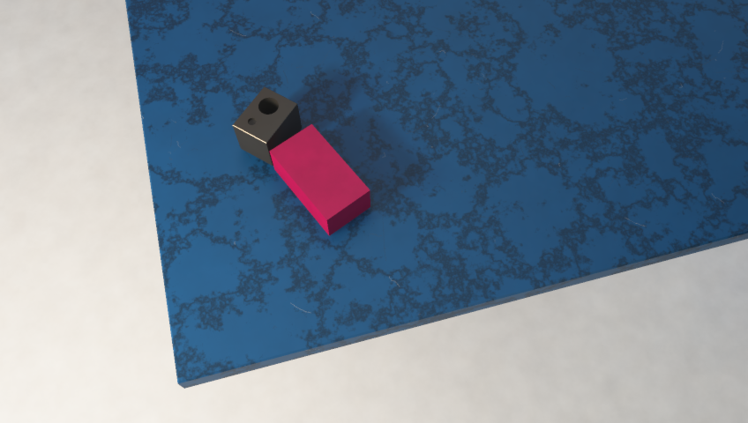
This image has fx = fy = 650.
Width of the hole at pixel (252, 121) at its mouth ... 10 mm
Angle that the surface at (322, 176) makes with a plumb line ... 90°
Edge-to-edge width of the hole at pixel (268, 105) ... 24 mm
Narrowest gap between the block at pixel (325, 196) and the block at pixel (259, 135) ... 6 mm
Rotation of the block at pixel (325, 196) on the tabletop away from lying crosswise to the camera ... 52°
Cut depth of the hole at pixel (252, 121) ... 4 mm
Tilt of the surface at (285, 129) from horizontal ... 90°
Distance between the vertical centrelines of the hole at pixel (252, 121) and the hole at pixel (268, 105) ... 28 mm
